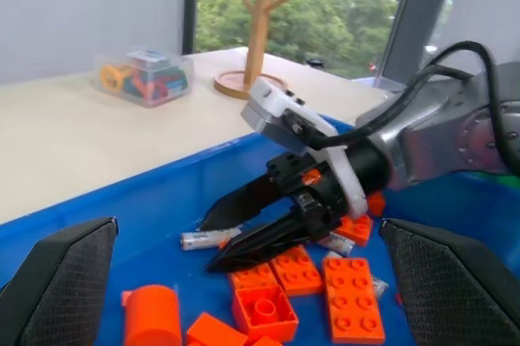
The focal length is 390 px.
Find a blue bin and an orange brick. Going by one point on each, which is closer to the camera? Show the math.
Blue bin: at (159, 204), depth ≈ 28.4 cm
Orange brick: at (353, 302), depth ≈ 24.7 cm
Depths: 24.7 < 28.4
Closer to the camera: orange brick
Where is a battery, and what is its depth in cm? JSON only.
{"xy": [193, 240], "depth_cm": 29.3}
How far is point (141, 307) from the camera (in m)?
0.21
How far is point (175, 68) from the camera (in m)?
0.58
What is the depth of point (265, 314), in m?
0.23
